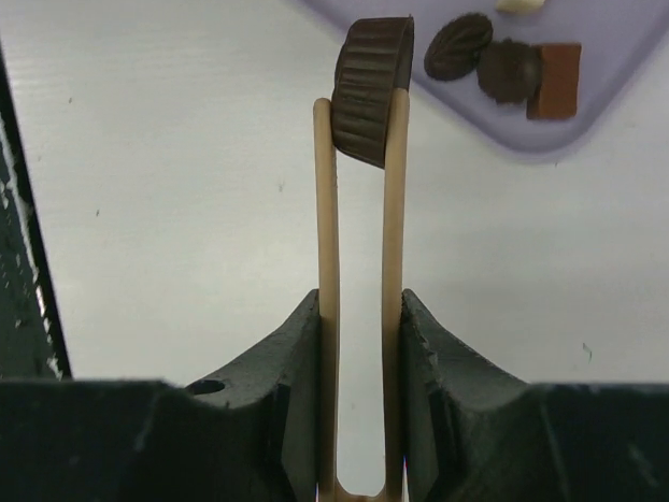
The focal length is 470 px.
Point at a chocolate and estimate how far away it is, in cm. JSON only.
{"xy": [461, 39], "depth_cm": 21.3}
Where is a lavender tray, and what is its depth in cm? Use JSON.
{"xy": [617, 18], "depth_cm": 21.9}
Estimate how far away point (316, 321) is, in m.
0.113
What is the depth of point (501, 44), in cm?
21.0
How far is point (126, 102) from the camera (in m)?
0.246
